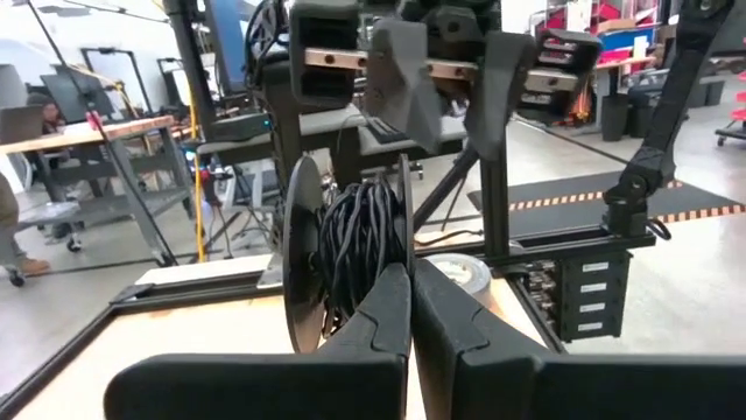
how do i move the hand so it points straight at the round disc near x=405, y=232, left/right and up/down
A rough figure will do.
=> Slide 2 mm to the left and 12 mm up.
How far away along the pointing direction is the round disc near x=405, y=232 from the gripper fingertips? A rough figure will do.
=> Looks like 6 mm.
